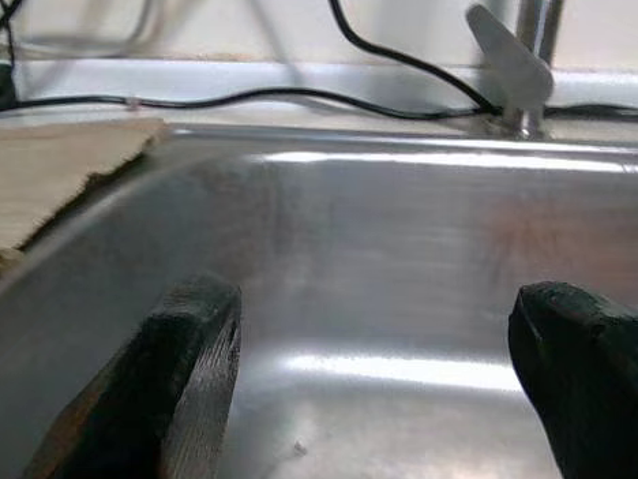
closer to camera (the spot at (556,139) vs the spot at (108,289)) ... the spot at (108,289)
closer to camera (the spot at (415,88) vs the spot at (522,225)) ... the spot at (522,225)
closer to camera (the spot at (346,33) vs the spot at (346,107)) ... the spot at (346,33)
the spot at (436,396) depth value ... 385 mm
